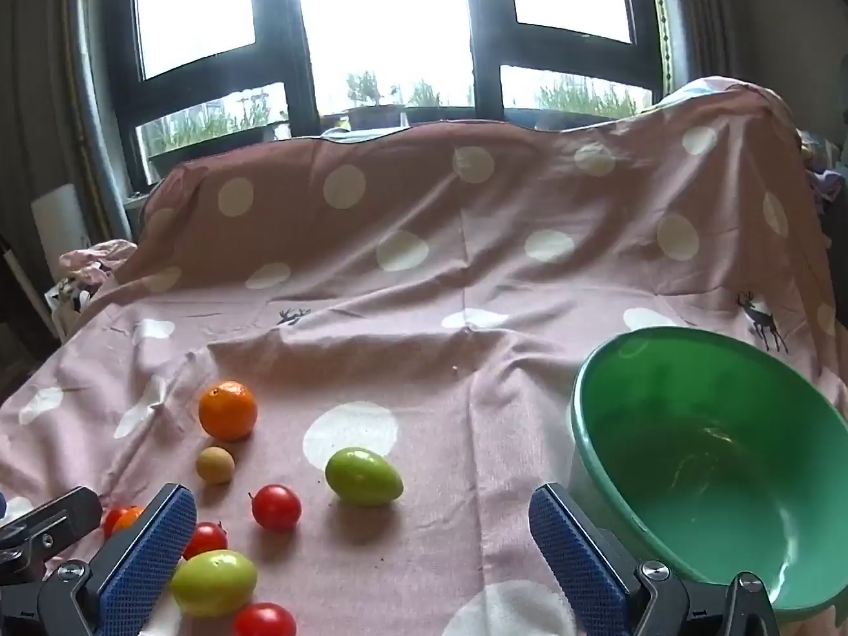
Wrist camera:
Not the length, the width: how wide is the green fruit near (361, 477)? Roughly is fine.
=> 0.04 meters.
